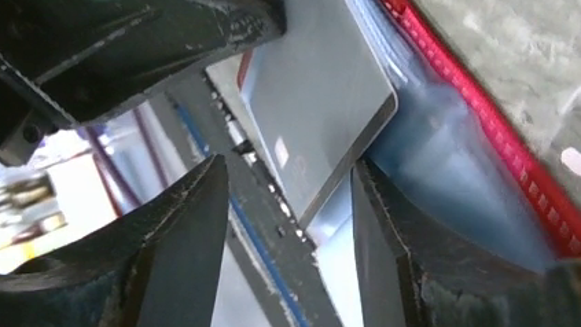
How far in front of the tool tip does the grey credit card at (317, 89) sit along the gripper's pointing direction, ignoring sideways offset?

0.9 in.

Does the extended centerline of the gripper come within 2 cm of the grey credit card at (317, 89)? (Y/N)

Y.

